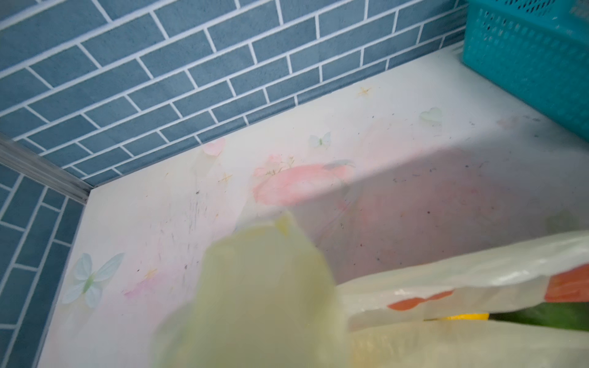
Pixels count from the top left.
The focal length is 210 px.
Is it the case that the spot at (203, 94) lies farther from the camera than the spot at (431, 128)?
Yes.
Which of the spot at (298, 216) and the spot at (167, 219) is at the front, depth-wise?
spot at (298, 216)
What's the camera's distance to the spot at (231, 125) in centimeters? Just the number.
47.9
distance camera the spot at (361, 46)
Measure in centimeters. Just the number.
42.4
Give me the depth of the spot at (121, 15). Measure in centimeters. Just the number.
29.8
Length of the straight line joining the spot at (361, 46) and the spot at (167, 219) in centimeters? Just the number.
50.3
